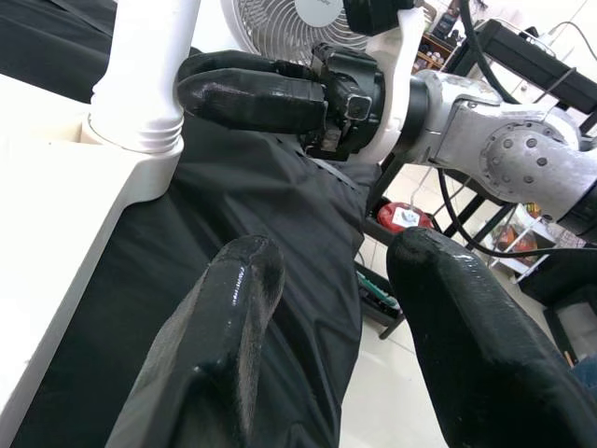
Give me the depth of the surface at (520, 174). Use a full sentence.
Measured from the camera, the surface at (520, 174) is 8.5 in away.
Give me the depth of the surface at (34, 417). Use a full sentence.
Measured from the camera, the surface at (34, 417) is 4.4 in away.
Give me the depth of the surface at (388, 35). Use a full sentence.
Measured from the camera, the surface at (388, 35) is 7.5 in away.
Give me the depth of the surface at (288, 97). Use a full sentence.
Measured from the camera, the surface at (288, 97) is 6.8 in away.
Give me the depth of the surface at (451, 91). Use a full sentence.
Measured from the camera, the surface at (451, 91) is 8.3 in away.
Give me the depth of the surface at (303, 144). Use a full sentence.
Measured from the camera, the surface at (303, 144) is 8.0 in away.
